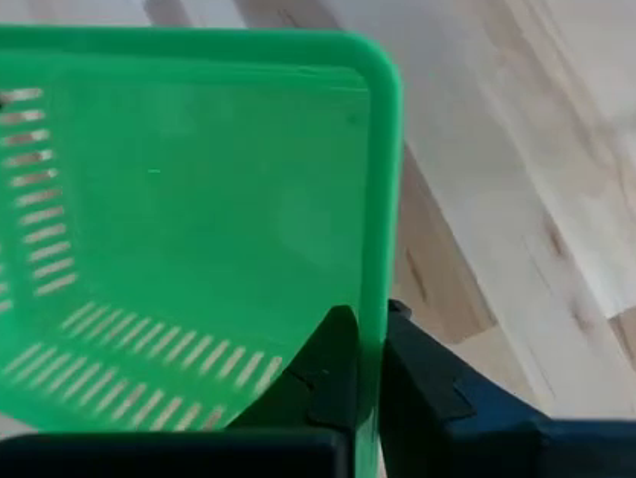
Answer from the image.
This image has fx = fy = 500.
Compute the depth difference, the point at 536,185 minus the point at 81,118. In inches, please. No need to be exact. -> about 2 inches
How far off is the point at 467,174 from whoever took this picture (inches)? No need to be exact. -> about 9 inches
When you look at this picture and think about how far things are from the camera, which would you say is nearer, the point at 90,116 or the point at 272,390? -> the point at 272,390
Find the distance between the point at 195,190 and the camera. In inches, please. No need to be exact. -> about 7 inches
Roughly how far is the point at 272,390 from the point at 627,292 in the actual scene (inches)? No need to be exact. -> about 9 inches
Camera distance of the point at 627,292 (inches)? No need to be exact. -> about 9 inches
